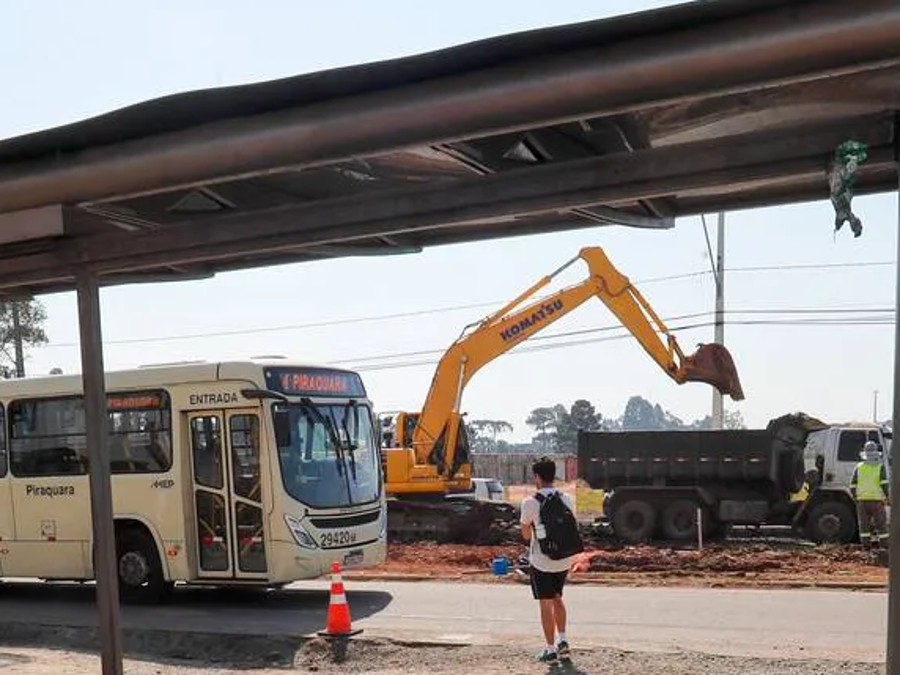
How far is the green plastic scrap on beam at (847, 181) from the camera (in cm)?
195.8
